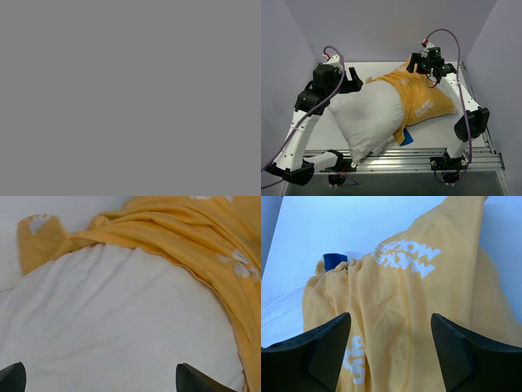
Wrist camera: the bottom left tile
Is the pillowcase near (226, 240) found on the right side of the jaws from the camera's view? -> yes
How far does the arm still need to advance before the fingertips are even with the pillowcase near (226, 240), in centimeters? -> The remaining forward travel before the fingers are even with the pillowcase near (226, 240) is 25.8 centimeters.
